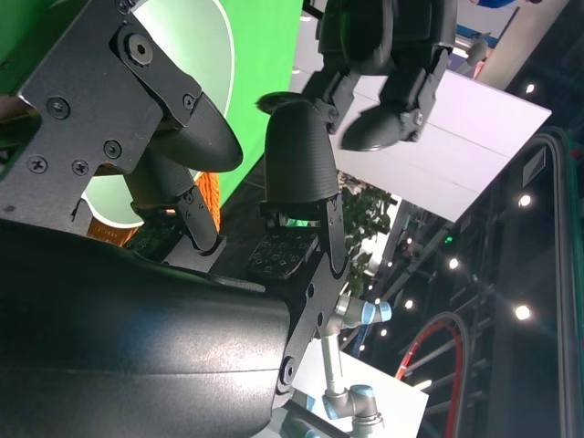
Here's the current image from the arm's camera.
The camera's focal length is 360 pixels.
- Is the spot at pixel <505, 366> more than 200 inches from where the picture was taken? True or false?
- false
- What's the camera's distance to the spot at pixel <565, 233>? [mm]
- 3259 millimeters
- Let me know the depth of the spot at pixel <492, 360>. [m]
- 3.713 meters
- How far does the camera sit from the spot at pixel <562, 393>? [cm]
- 254.8 centimeters
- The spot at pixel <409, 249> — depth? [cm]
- 576.3 centimeters
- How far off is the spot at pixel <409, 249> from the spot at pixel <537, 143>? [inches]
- 91.7 inches
